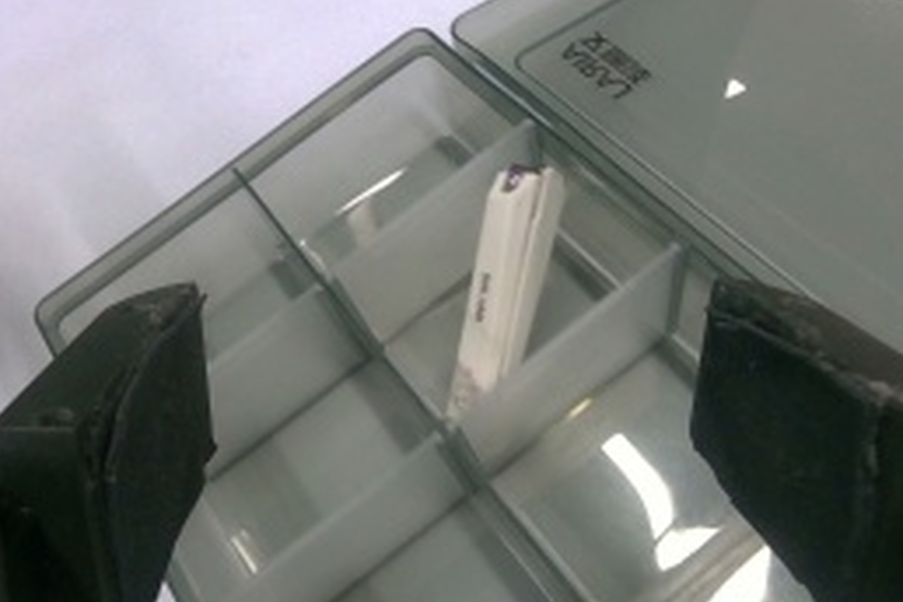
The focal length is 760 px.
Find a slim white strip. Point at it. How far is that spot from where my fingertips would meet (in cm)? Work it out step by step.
Where the fingertips would meet: pixel (457, 408), depth ≈ 11.2 cm
Slim white strip: pixel (498, 292), depth ≈ 18.0 cm
Forward = object depth − fingertip depth = 18.0 − 11.2 = 6.8 cm
Right of the fingertips ≈ 1.5 cm
Down from the fingertips ≈ -2.2 cm
Total distance = √(forward² + right² + down²) = √(6.8² + 1.5² + (-2.2)²) = 7.3 cm
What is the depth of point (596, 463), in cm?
18.4
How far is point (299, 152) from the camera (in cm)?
20.6
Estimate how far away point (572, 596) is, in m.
0.172
